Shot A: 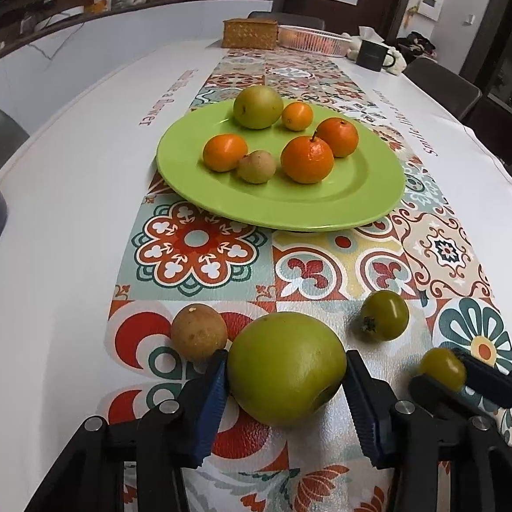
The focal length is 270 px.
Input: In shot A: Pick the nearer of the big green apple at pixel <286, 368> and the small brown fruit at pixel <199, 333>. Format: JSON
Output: {"value": "big green apple"}
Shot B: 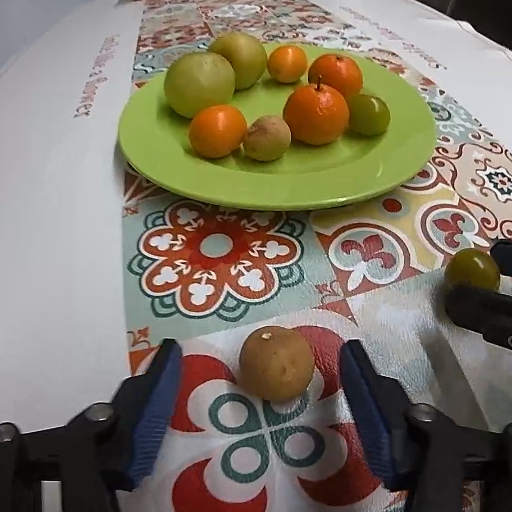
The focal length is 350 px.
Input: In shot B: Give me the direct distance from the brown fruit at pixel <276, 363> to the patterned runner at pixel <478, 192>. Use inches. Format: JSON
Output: {"value_in": 6.9}
